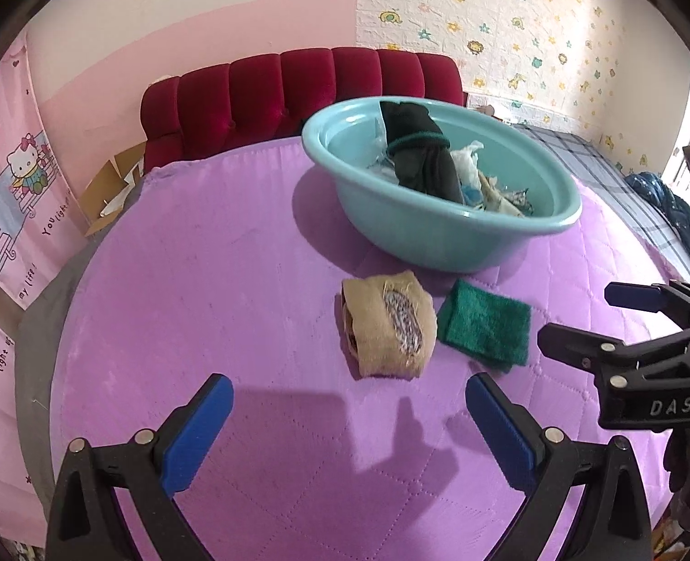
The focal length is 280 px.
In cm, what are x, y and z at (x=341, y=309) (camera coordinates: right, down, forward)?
(-0.3, 2.2, 21.7)

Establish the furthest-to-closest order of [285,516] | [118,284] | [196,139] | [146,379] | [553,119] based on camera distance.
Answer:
[553,119], [196,139], [118,284], [146,379], [285,516]

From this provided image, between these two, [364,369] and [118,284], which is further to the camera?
[118,284]

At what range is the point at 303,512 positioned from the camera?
0.407 ft

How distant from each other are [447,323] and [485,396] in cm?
11.4

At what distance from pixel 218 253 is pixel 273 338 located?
111 mm

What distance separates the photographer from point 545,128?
119.1cm

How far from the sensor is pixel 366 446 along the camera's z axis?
6.01 inches

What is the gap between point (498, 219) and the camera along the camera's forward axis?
5.62 inches

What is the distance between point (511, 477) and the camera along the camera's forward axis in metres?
0.060

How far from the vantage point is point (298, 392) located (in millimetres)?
174

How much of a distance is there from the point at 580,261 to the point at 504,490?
0.902ft

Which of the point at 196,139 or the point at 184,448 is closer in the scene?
the point at 184,448

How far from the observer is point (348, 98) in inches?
33.97

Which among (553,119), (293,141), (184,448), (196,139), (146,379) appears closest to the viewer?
(184,448)

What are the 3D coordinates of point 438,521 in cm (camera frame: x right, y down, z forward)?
(5.8, 14.7, 11.8)

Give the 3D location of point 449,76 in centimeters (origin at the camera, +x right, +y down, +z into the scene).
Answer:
(41.9, -83.4, 86.1)

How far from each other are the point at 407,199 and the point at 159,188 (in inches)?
14.13

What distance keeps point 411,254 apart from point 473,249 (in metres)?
0.051

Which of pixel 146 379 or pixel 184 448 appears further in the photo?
pixel 146 379

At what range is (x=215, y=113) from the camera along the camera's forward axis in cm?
76.5

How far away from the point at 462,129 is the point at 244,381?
375mm

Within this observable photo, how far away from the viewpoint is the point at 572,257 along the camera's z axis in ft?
0.839
